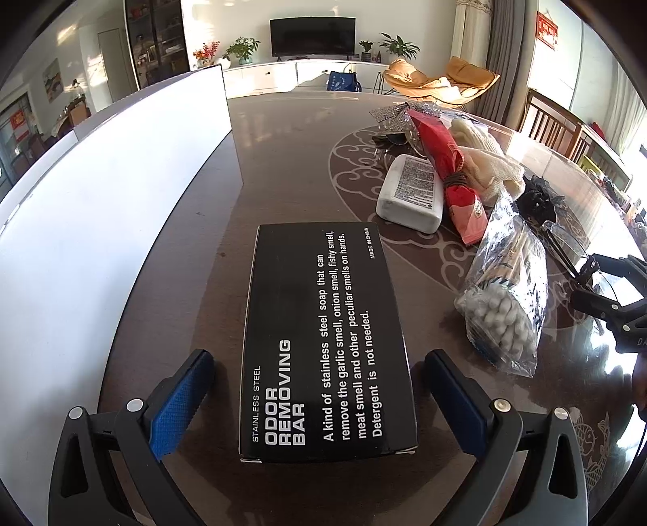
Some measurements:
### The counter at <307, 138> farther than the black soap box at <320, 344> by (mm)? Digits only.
147

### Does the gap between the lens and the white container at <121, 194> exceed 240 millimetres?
No.

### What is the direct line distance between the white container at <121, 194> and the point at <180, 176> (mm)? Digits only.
71

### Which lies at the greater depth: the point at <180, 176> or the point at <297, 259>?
point at <180, 176>

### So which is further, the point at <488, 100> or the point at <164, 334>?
point at <488, 100>

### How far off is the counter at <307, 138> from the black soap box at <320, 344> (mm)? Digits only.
223

